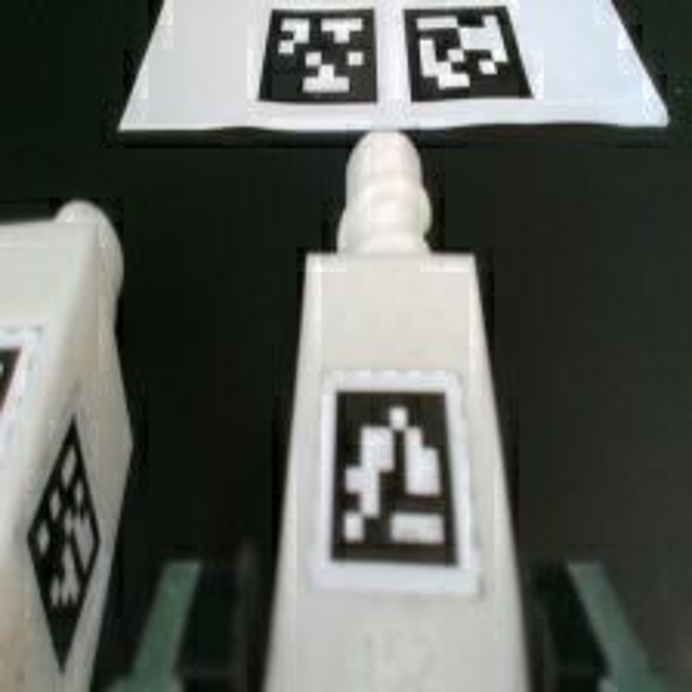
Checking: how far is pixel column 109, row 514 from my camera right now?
113 millimetres
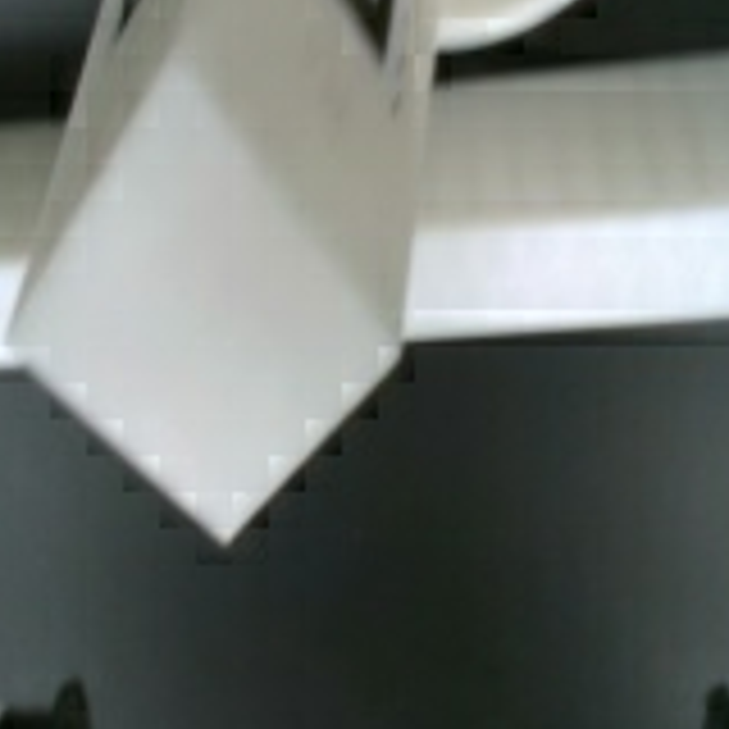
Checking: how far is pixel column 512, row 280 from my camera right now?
173 millimetres
